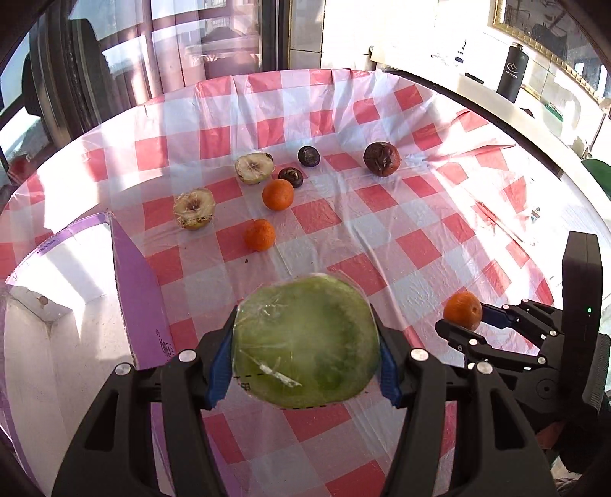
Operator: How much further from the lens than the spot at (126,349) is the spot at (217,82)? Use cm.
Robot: 8.1 centimetres
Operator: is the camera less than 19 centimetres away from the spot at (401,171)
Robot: no
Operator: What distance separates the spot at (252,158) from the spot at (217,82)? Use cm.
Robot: 14.8 centimetres
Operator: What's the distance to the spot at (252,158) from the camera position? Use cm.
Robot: 36.7 centimetres
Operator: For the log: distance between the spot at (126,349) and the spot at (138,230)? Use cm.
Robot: 19.3 centimetres
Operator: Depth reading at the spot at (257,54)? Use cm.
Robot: 47.7 centimetres
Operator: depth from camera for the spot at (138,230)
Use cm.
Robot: 30.9 centimetres
